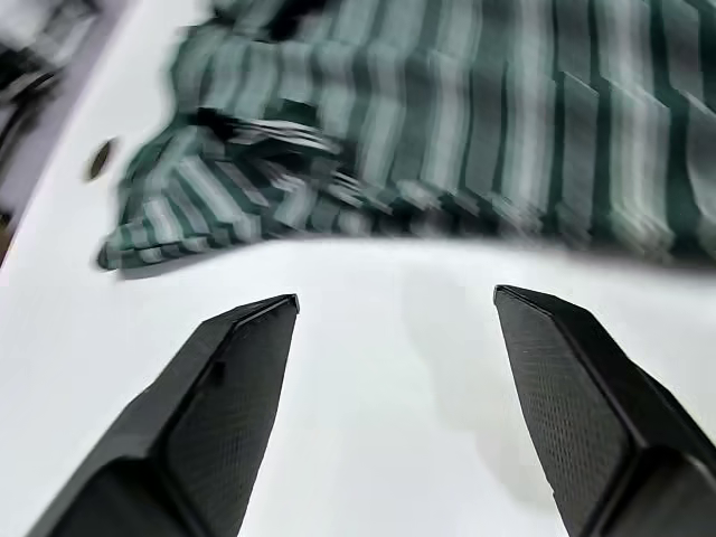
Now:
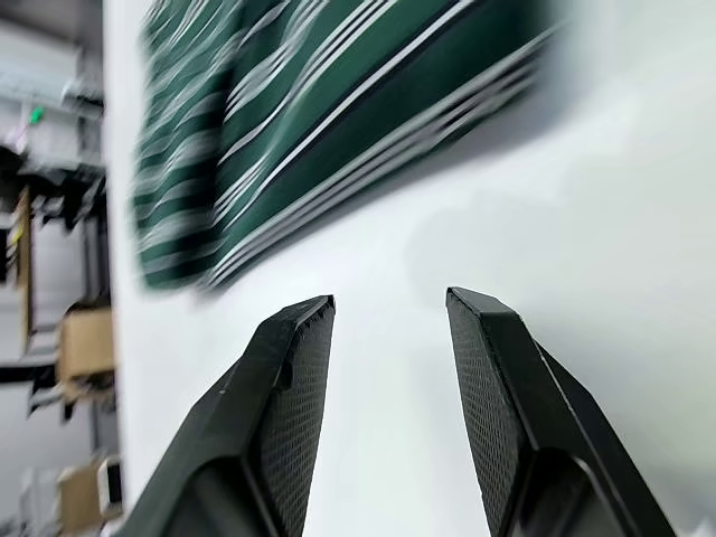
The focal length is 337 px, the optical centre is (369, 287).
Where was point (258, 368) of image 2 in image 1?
on the gripper
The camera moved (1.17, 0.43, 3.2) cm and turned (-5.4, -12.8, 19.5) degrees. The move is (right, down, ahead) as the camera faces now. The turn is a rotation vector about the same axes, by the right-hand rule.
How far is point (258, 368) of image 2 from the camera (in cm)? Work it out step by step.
Match in image 1: it moves with the camera, so can't triangulate
Depth ~ 6.2 cm
